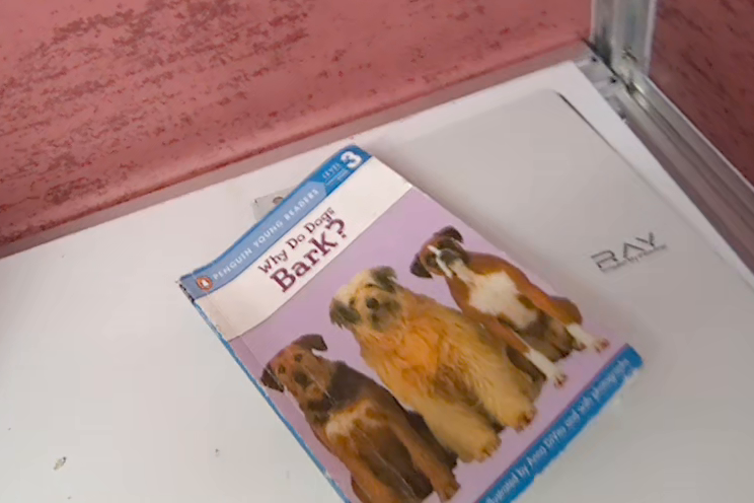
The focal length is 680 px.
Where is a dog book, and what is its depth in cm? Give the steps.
Pixel: (409, 357)
Edge pixels: (295, 190), (532, 478)
Size in the image = √((532 − 295)² + (478 − 190)²) = 373 px
Real size ≈ 22.0 cm
Distance = focal length × real size / size in the image = 680 × 22.0 / 373 = 40.1 cm
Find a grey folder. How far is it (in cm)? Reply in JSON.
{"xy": [734, 377], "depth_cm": 33.2}
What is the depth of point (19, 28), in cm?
47.6
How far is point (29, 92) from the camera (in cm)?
50.7
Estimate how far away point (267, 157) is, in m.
0.560
